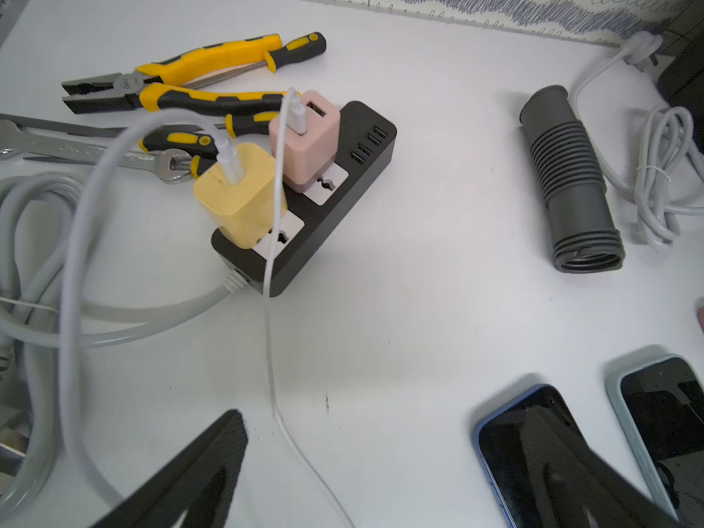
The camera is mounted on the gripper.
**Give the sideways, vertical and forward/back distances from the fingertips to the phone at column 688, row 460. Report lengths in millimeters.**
Move the gripper 202 millimetres to the right, 114 millimetres down and 56 millimetres forward.

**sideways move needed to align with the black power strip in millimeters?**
Best guess: 13 millimetres to the left.

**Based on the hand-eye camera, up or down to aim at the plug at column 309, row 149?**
In the picture, up.

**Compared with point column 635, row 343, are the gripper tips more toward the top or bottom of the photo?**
The gripper tips are nearer the bottom of the photo than point column 635, row 343.

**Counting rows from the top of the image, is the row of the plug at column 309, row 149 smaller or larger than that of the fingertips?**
The row number is smaller for the plug at column 309, row 149.

